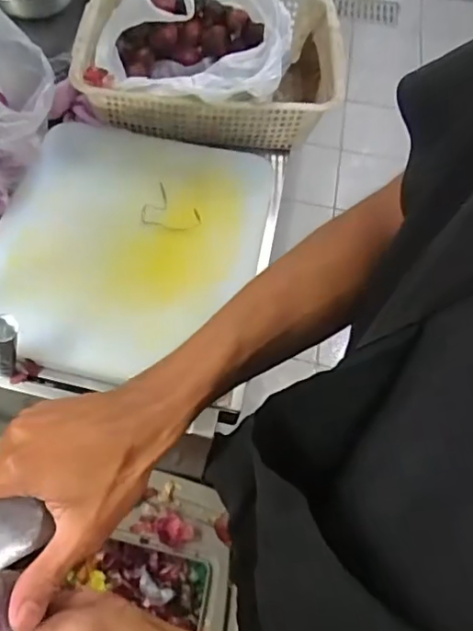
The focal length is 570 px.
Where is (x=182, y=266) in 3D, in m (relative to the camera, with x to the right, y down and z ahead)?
(-0.069, -0.063, 0.719)

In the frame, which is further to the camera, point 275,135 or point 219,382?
point 275,135

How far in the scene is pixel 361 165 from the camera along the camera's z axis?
80.83 inches

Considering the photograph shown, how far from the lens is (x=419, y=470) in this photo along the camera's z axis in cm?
29.4

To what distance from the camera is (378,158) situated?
2071 millimetres

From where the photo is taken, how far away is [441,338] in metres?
0.29

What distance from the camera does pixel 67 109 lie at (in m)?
0.84

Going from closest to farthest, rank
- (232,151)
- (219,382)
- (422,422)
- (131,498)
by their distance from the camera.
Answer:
(422,422) → (131,498) → (219,382) → (232,151)

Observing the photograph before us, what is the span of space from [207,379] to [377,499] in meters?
0.12

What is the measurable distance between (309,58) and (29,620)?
870mm

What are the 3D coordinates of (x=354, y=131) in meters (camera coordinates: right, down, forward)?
(0.397, -0.630, 1.992)

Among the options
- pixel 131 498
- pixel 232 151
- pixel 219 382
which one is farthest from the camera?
pixel 232 151

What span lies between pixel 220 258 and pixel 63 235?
7.93 inches

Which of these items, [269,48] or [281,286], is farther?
[269,48]

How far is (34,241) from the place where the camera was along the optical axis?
665mm

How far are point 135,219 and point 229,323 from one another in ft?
1.27

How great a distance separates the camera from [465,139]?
324 mm

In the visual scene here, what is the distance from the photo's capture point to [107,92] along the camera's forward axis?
2.464ft

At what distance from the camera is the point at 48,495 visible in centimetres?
32.3

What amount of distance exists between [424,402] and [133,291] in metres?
0.44

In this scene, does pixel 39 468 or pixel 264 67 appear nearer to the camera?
pixel 39 468

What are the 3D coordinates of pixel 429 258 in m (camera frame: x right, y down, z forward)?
(0.106, -0.032, 0.331)

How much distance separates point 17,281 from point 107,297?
0.10 m
